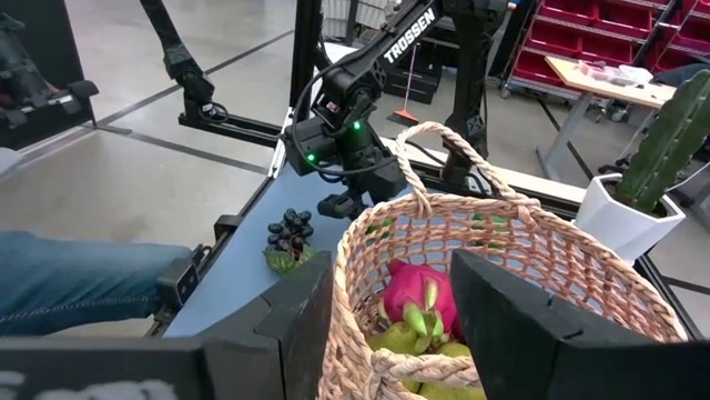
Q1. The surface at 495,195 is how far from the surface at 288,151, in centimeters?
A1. About 47.0 cm.

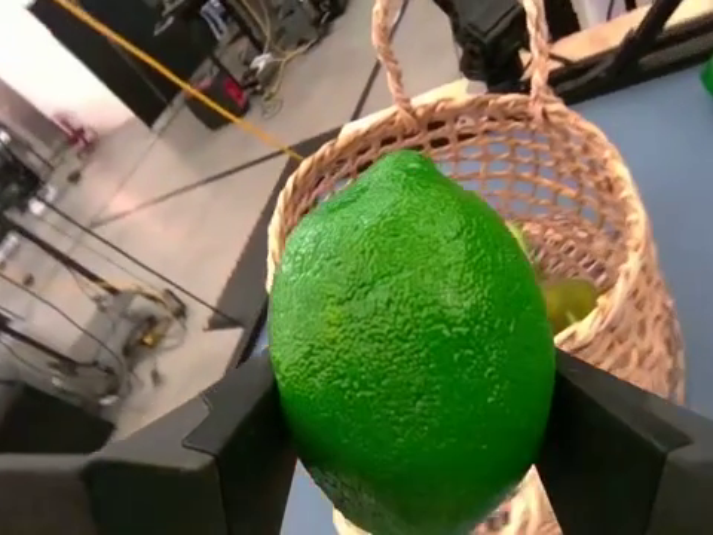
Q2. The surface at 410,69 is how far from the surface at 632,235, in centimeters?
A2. About 300.8 cm.

